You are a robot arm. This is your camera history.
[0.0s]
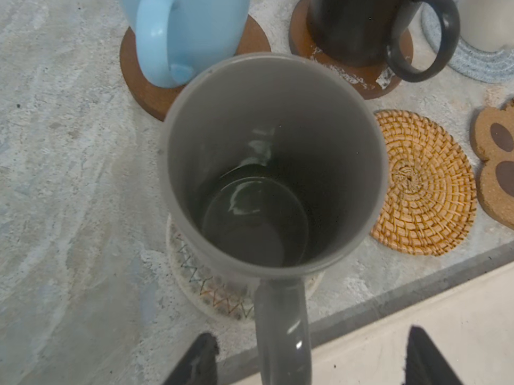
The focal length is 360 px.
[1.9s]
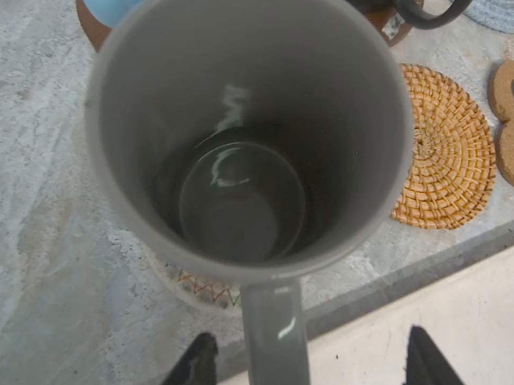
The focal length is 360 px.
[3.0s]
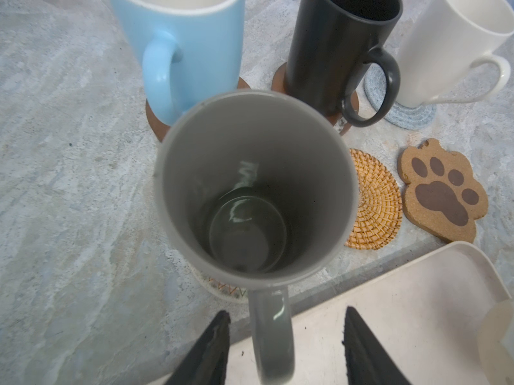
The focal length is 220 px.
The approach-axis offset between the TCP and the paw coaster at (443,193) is 16.2 cm.
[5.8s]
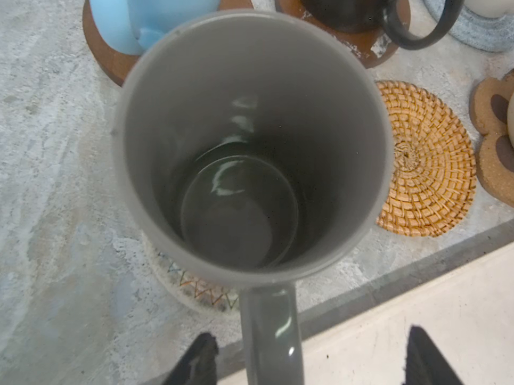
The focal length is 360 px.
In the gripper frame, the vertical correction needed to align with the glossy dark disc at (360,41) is 3.3 cm up.
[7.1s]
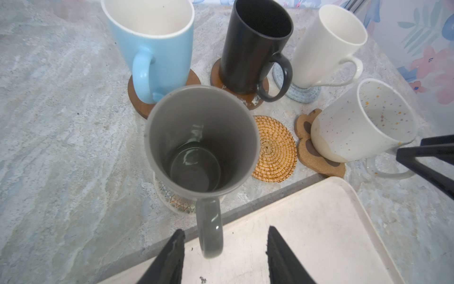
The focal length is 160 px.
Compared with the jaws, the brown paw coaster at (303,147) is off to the right.
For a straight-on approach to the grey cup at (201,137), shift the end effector 2.5 cm to the left and 0.8 cm up.
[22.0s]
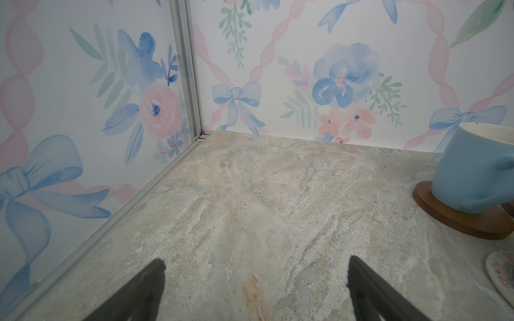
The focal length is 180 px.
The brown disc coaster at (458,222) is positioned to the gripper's right.
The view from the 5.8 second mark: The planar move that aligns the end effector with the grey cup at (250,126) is 2.6 cm to the left and 1.3 cm up.
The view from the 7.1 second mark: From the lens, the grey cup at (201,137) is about 19.6 cm away.
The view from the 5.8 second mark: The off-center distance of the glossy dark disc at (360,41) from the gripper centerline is 4.4 cm to the right.
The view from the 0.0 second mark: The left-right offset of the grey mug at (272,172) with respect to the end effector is 1.8 cm to the left.
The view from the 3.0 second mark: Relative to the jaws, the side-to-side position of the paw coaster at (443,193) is 18.8 cm to the right.
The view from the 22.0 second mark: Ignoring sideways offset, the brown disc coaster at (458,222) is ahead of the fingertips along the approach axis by 12.3 cm.
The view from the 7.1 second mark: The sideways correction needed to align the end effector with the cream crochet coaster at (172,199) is 6.1 cm to the left.
